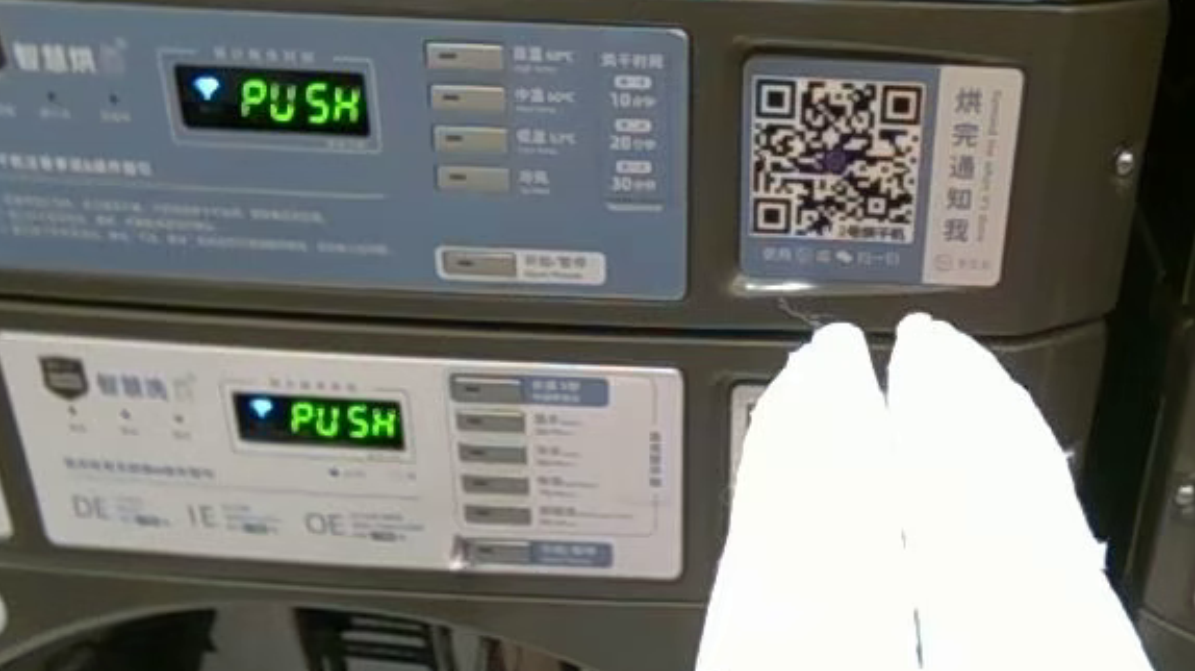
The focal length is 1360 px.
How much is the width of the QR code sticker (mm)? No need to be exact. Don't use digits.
Sixty-two millimetres
